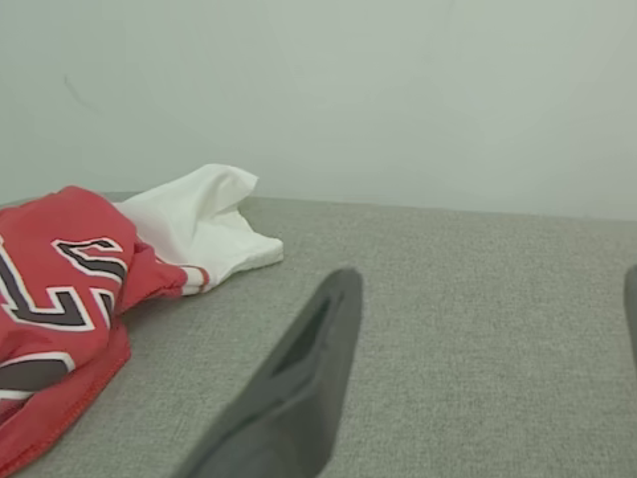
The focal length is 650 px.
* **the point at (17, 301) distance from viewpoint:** 0.280 m
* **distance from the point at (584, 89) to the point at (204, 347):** 0.396 m
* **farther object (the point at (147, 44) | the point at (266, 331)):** The point at (147, 44)
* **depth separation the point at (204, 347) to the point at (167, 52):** 0.275 m
